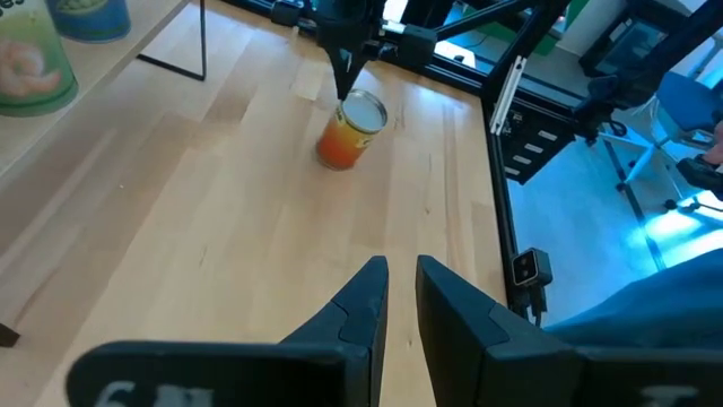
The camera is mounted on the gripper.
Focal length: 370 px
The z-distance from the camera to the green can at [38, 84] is 26.4 centimetres.
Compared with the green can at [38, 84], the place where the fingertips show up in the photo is lower.
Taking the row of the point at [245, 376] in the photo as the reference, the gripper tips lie above it.
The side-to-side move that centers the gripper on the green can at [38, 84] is 24.8 centimetres to the left.
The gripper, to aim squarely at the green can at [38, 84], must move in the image up.
